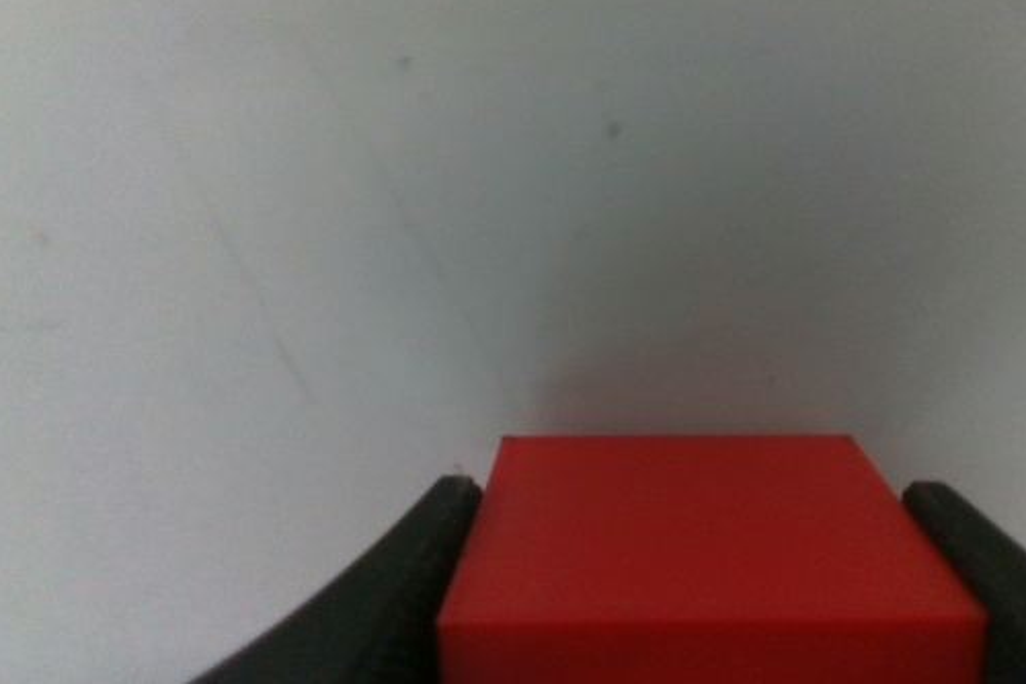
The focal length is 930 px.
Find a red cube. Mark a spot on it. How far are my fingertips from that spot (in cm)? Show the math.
Where the fingertips would meet: pixel (677, 569), depth: about 11.9 cm
Red cube: pixel (682, 559), depth: about 9.5 cm
Ahead = object depth - fingertip depth = 9.5 - 11.9 = -2.4 cm
Right of the fingertips: about -0.1 cm
Down from the fingertips: about -0.7 cm
Straight-line distance = sqrt(ahead^2 + right^2 + down^2) = sqrt((-2.4)^2 + (-0.1)^2 + (-0.7)^2) = 2.5 cm
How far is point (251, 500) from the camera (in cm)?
12.7
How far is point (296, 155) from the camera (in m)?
0.122
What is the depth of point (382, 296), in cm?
12.4
